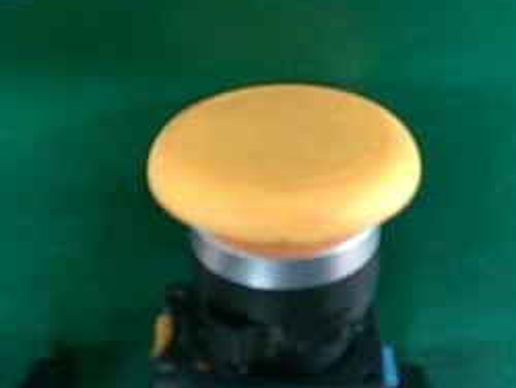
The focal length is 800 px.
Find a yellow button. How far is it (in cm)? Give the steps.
Position in the image: (277, 170)
Endpoints: (147, 171), (420, 171)
Span in the image = 420 − 147 = 273 px
True span ≈ 3.9 cm
Distance = focal length × true span / span in the image = 800 × 3.9 / 273 = 11.4 cm
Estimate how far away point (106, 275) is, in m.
0.139
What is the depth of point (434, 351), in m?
0.147
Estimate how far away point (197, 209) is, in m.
0.111
